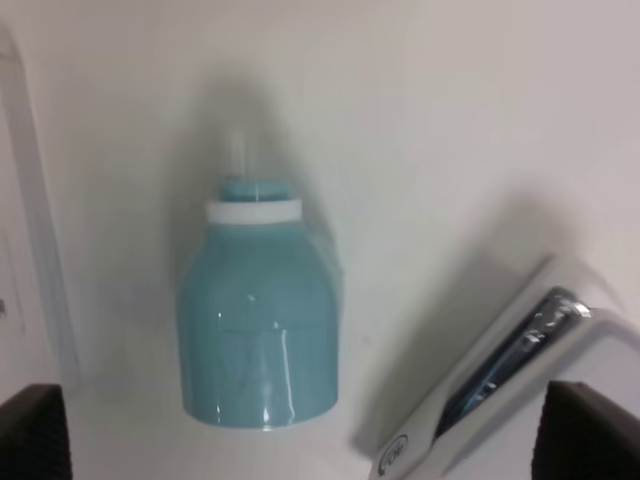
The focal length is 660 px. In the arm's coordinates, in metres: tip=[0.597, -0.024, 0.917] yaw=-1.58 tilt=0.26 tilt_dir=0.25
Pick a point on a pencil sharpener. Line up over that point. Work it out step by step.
Pencil sharpener: pixel (255, 332)
Spot straight below the gripper: (319, 313)
Gap right in the image: about -0.021 m
Gap up in the image: about -0.003 m
Image right, in the arm's axes = (cos(yaw), sin(yaw)) = (cos(-1.58), sin(-1.58)) = (-0.009, -1.000)
Image up, in the arm's axes = (-sin(yaw), cos(yaw)) = (1.000, -0.009)
Move = gap right * image right + gap up * image up = -0.021 * (-0.009, -1.000) + (-0.003) * (1.000, -0.009) = (-0.003, 0.021) m
Target = tip + move = (0.597, -0.024) + (-0.003, 0.021) = (0.594, -0.003) m
Distance to move = sqrt((-0.003)^2 + 0.021^2) = 0.021 m
Already lined up (within 0.02 m)? 0.021 >= 0.02, so no
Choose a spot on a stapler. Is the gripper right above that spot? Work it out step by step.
Stapler: pixel (508, 419)
Spot straight below the gripper: (319, 313)
Gap right in the image: about 0.067 m
Gap up in the image: about -0.040 m
Image right, in the arm's axes = (cos(yaw), sin(yaw)) = (cos(-1.58), sin(-1.58)) = (-0.009, -1.000)
Image up, in the arm's axes = (-sin(yaw), cos(yaw)) = (1.000, -0.009)
Move = gap right * image right + gap up * image up = 0.067 * (-0.009, -1.000) + (-0.040) * (1.000, -0.009) = (-0.041, -0.067) m
Target = tip + move = (0.597, -0.024) + (-0.041, -0.067) = (0.556, -0.091) m
Distance to move = sqrt((-0.041)^2 + (-0.067)^2) = 0.079 m
Lined up (within 0.02 m)? 0.079 >= 0.02, so no
